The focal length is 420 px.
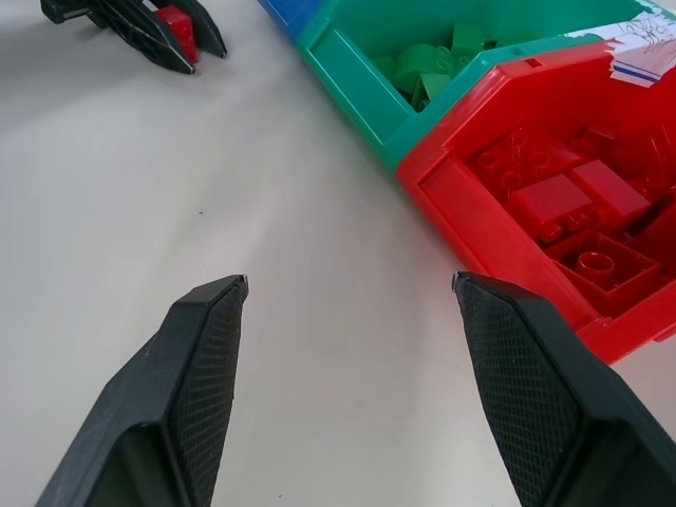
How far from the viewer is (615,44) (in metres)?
0.203

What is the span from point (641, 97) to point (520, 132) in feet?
0.307

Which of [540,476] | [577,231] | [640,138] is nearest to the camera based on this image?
[540,476]

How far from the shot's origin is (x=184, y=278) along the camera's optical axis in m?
0.197

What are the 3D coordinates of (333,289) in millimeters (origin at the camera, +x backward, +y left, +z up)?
(-198, 0, -18)

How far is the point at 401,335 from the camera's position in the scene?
187mm

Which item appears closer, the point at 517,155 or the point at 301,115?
the point at 517,155

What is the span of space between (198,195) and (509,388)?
0.632 feet

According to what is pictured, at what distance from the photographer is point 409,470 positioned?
0.502 ft

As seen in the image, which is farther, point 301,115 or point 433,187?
point 301,115

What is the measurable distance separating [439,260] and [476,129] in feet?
0.212

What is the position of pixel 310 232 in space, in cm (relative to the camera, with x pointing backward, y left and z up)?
(-21.6, 1.2, 1.0)

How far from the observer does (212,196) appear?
22.6cm

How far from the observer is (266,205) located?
0.225 metres

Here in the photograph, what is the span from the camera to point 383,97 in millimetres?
213

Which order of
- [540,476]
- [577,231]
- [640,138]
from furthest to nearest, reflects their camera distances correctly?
1. [640,138]
2. [577,231]
3. [540,476]

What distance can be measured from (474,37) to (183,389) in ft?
0.962

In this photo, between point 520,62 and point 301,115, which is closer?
point 520,62

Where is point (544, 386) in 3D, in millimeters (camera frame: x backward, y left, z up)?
(-64, -32, -21)

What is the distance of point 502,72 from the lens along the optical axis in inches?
6.91

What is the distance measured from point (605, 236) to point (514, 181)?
0.045 meters

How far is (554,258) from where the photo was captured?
0.175 meters

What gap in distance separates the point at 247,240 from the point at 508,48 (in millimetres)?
152
